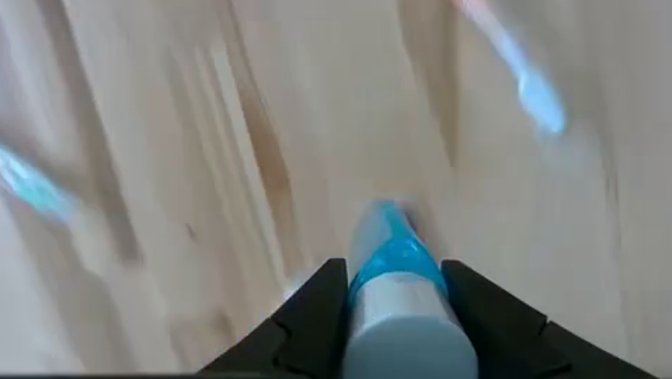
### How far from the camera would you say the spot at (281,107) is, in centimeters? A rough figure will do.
25 cm

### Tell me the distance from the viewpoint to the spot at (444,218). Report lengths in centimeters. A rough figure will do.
24 cm

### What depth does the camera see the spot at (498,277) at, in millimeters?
240 mm

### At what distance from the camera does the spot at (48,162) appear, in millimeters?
283 mm

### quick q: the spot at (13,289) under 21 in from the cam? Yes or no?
yes

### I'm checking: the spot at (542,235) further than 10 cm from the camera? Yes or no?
yes

